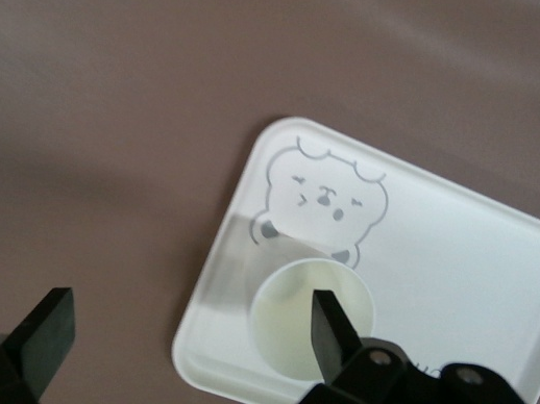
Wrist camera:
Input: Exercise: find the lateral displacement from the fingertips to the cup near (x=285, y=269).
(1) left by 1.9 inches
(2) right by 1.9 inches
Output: 2
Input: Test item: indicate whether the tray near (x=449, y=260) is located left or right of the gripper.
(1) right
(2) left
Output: 1
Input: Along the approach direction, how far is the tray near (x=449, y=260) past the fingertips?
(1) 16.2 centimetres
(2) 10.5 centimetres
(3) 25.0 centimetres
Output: 1
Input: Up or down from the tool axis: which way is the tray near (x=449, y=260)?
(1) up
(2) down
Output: 2
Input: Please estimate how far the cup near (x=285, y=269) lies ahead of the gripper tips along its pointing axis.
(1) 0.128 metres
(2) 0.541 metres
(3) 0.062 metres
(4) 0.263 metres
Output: 3
